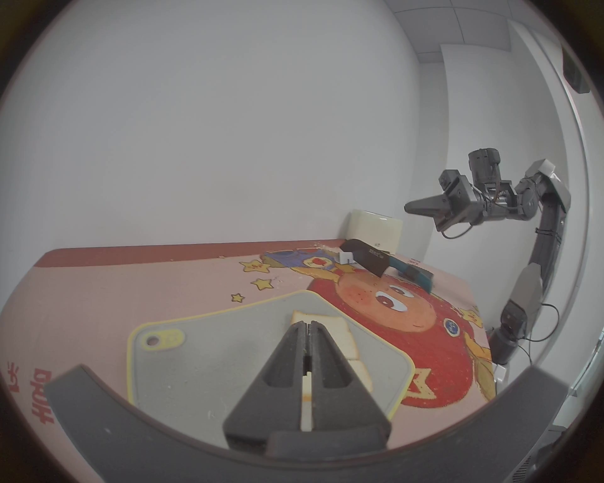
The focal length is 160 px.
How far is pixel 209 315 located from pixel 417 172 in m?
1.66

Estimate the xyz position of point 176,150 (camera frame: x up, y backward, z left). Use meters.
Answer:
(0.205, -0.284, 0.281)

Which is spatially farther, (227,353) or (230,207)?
(230,207)

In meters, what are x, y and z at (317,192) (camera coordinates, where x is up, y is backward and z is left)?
(0.183, -0.602, -0.062)

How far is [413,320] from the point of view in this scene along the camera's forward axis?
235 mm

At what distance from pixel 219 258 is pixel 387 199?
3.430ft

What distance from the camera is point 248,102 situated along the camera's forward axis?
1.125 ft

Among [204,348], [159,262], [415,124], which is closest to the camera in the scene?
[204,348]

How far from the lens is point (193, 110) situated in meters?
0.27

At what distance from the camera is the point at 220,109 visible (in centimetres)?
30.9

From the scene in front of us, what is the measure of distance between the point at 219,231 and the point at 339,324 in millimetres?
371

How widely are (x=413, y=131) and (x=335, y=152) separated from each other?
3.425ft

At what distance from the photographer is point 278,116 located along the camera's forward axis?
40.8cm

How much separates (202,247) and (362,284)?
15.44 inches

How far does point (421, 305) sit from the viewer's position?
0.28 meters

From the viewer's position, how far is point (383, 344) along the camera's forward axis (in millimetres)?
175

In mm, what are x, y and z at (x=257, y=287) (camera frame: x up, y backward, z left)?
(-78, -264, 73)

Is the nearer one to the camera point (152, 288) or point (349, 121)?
point (152, 288)

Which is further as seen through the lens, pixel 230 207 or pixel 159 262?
pixel 230 207

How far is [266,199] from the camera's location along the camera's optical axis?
1.564 feet

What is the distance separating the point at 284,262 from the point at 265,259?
0.154ft

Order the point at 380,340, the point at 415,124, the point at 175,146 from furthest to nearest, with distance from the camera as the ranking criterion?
the point at 415,124, the point at 175,146, the point at 380,340

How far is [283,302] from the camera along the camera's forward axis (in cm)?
23.5
